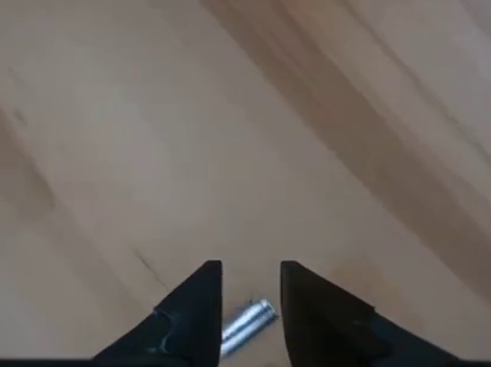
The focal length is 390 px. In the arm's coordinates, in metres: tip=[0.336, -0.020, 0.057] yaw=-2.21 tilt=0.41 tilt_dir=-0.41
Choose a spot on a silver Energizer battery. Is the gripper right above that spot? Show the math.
Silver Energizer battery: pixel (255, 317)
Going straight down, the gripper lands at: (249, 255)
Offset right in the image ~ 0.002 m
Offset up in the image ~ -0.026 m
Image right, in the arm's axes = (cos(yaw), sin(yaw)) = (cos(-2.21), sin(-2.21)) = (-0.597, -0.803)
Image up, in the arm's axes = (-sin(yaw), cos(yaw)) = (0.803, -0.597)
Move = offset right * image right + offset up * image up = 0.002 * (-0.597, -0.803) + (-0.026) * (0.803, -0.597) = (-0.022, 0.014) m
Goal = tip + move = (0.336, -0.020) + (-0.022, 0.014) = (0.314, -0.006) m
Length of the move = sqrt((-0.022)**2 + 0.014**2) = 0.026 m
Lined up (within 0.02 m)? 0.026 >= 0.02, so no
